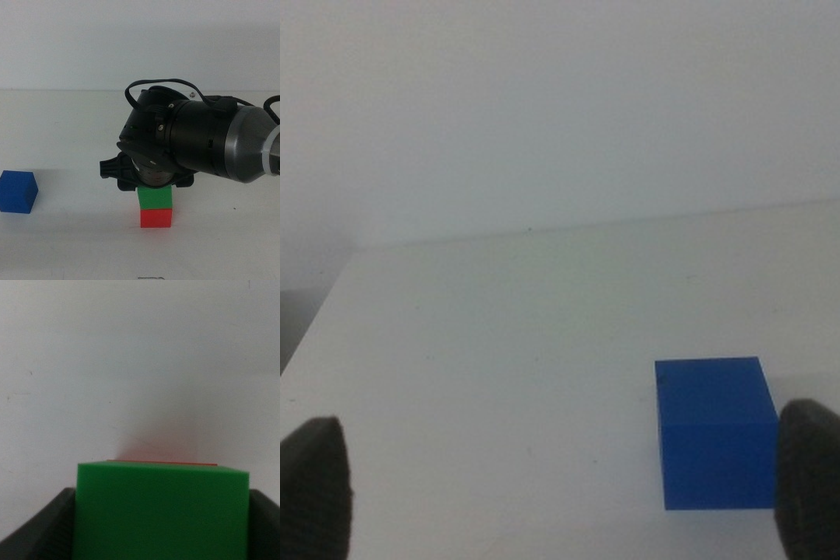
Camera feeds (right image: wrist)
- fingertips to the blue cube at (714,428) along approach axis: 158 millimetres
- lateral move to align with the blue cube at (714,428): right by 68 millimetres
